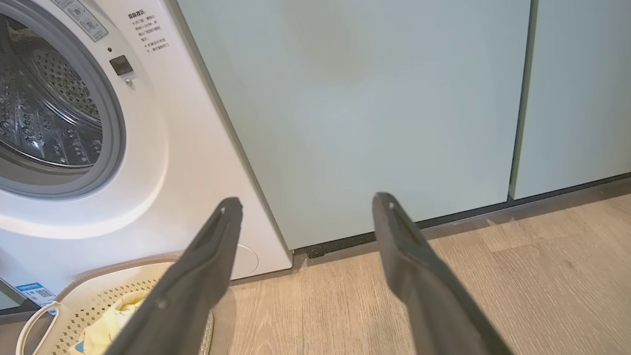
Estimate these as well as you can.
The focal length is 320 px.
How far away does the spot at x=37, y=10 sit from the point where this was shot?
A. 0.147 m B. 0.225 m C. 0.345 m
C
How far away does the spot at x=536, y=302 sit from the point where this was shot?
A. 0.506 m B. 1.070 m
A
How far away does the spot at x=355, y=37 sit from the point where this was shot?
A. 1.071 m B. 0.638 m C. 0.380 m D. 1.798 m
C
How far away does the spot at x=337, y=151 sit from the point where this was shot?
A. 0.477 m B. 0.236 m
A
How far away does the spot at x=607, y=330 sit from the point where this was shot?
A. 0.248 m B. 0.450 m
B
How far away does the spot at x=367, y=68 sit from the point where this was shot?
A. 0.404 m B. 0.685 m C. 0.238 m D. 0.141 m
A
